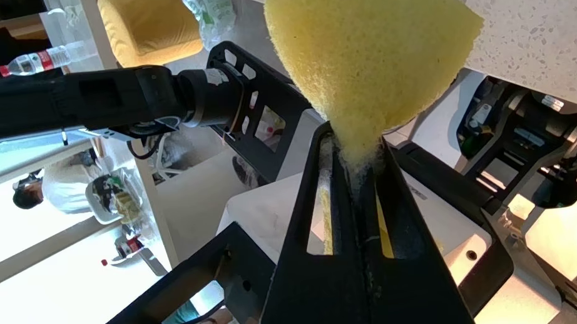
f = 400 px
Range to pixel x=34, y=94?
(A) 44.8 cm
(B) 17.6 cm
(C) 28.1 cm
(A) 44.8 cm

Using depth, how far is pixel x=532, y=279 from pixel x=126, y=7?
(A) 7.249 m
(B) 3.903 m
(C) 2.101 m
(C) 2.101 m

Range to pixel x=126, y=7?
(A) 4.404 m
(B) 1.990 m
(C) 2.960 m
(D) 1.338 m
(B) 1.990 m

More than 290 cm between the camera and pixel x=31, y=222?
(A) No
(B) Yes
(B) Yes

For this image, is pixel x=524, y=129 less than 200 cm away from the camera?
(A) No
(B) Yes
(B) Yes

